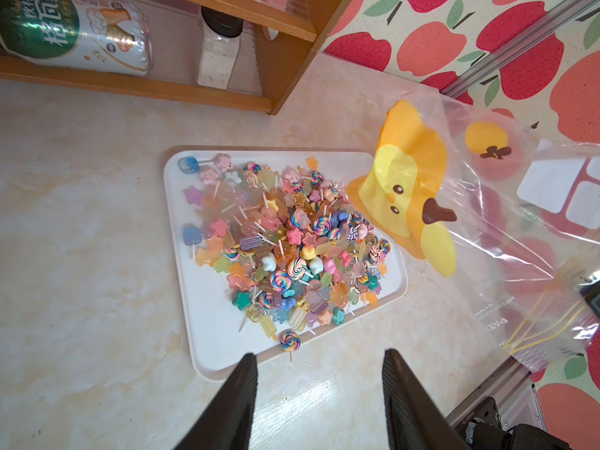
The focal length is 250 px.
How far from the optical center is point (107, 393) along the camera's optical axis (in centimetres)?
26.5

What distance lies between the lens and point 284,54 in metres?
0.341

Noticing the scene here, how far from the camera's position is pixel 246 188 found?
35.7cm

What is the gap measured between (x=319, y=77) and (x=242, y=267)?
0.375 meters

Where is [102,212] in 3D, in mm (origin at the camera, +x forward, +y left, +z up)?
(292, 217, 13)

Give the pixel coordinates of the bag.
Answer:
(544, 234)

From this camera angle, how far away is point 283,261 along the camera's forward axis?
32.6cm

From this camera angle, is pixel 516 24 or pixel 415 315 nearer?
pixel 415 315

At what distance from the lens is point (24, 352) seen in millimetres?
246

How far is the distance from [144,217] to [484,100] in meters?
0.859

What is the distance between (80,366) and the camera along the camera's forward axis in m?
0.261

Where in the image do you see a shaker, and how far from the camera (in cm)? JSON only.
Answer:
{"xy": [217, 51], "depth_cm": 29.7}

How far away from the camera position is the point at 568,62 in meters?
0.523

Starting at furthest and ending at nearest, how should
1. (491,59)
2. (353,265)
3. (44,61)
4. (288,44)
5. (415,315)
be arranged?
(491,59) > (415,315) > (353,265) > (288,44) > (44,61)

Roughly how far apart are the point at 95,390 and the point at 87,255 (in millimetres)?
125

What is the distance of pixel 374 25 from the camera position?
50.2 centimetres

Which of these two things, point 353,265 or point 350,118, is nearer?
point 353,265

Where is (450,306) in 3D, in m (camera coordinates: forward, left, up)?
(0.538, -0.334, -0.168)

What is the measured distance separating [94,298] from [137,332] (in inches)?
2.10
